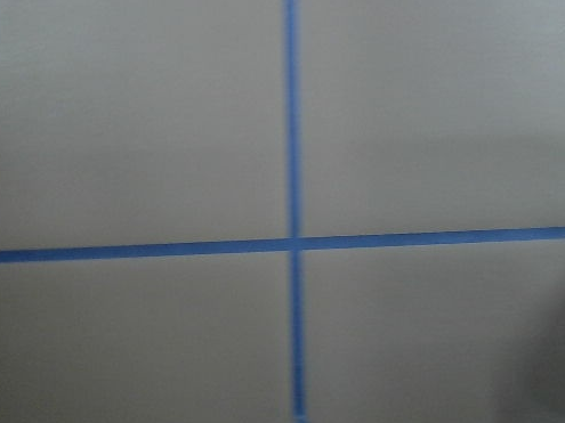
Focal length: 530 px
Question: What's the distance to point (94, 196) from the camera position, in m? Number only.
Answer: 0.427

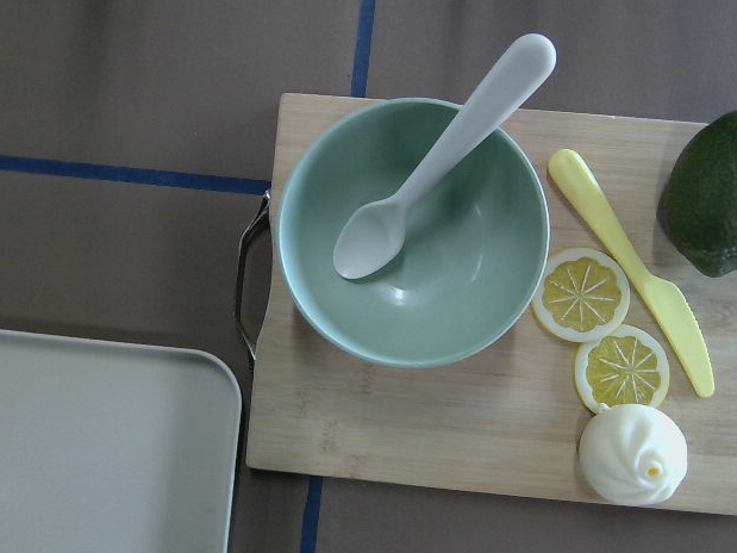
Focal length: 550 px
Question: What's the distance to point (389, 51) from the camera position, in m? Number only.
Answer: 0.366

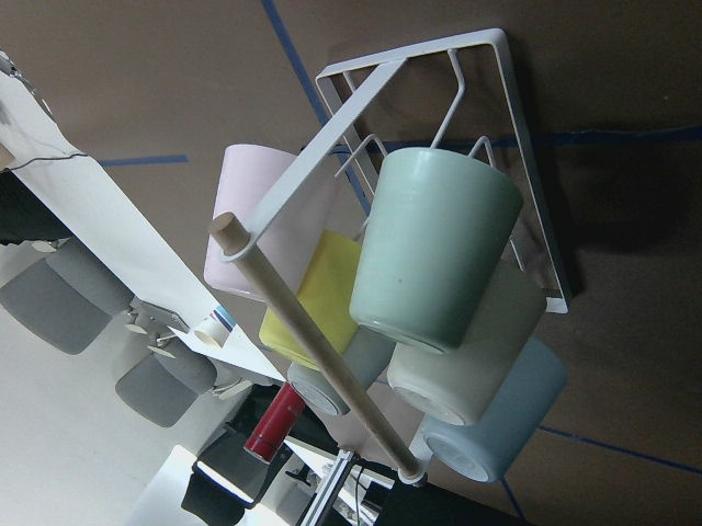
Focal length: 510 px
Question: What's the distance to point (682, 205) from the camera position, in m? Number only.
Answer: 0.299

